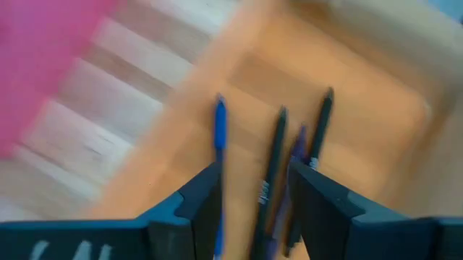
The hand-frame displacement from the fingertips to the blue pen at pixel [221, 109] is twenty-four millimetres to the left, two millimetres up and ninety-eight millimetres forward.
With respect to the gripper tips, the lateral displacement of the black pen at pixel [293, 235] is thirty-seven millimetres to the right.
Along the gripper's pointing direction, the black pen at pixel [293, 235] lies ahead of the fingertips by fifty-eight millimetres.
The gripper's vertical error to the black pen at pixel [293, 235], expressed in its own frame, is ninety-six millimetres down.
